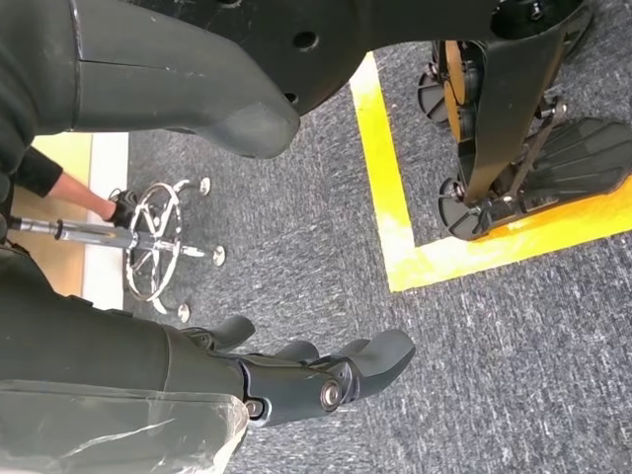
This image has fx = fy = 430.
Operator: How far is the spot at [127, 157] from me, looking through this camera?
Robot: 164.4cm
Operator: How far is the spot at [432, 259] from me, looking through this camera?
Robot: 65.9cm
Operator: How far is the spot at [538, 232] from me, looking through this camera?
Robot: 55.3cm
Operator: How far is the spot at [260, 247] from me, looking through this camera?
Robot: 96.9cm
